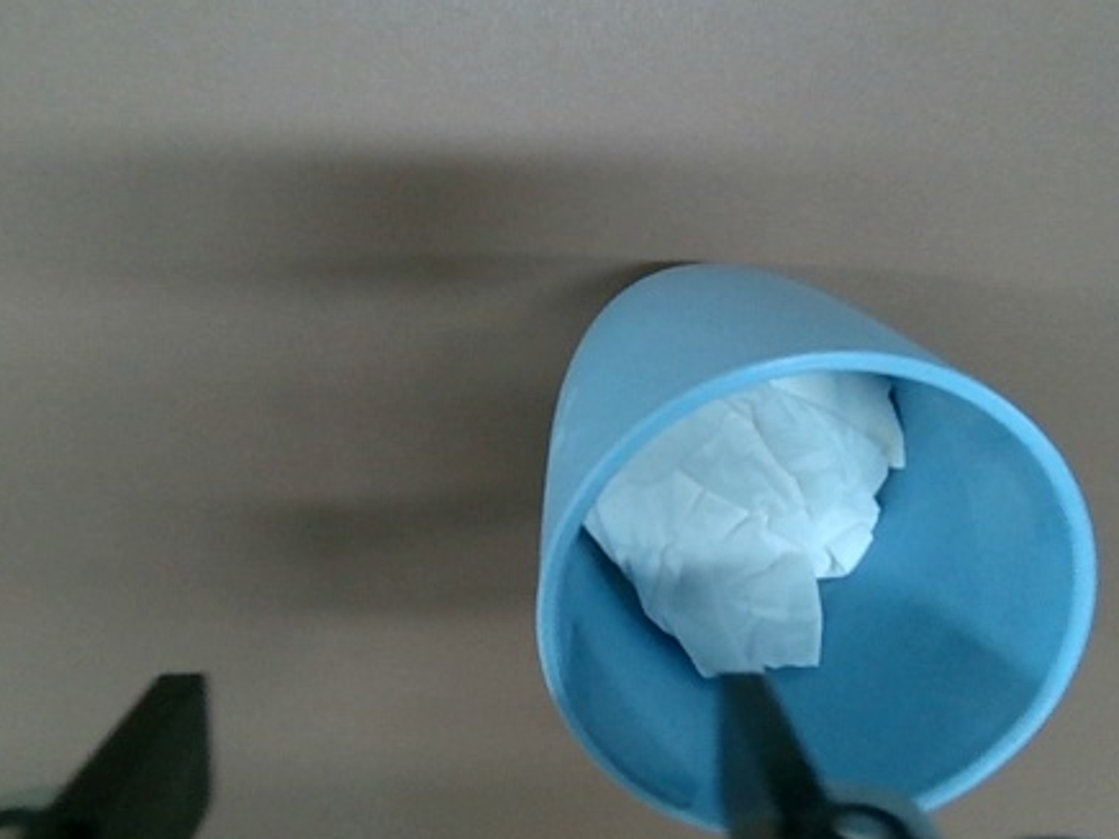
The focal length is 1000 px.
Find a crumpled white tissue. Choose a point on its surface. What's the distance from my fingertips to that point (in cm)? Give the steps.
Where the fingertips would meet: at (464, 705), depth: about 16.4 cm
Crumpled white tissue: at (748, 511), depth: about 19.2 cm
Ahead = object depth - fingertip depth = 19.2 - 16.4 = 2.8 cm
Right of the fingertips: about 5.3 cm
Down from the fingertips: about -2.7 cm
Distance = sqrt(ahead^2 + right^2 + down^2) = sqrt(2.8^2 + 5.3^2 + (-2.7)^2) = 6.6 cm
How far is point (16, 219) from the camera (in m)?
0.225
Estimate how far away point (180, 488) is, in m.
0.245
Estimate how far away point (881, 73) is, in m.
0.221
